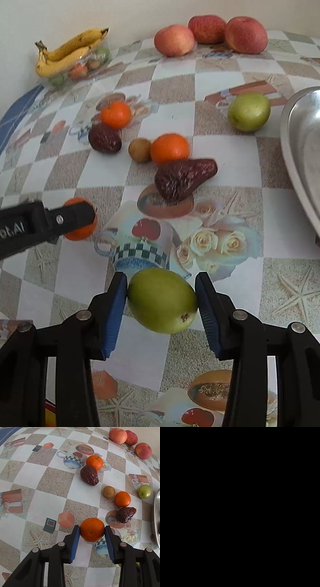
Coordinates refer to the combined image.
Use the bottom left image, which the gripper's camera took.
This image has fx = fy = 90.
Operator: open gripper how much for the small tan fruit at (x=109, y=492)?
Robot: 2.7 cm
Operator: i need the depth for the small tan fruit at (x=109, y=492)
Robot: 17.3 cm
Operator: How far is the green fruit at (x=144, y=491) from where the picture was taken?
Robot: 20.1 cm
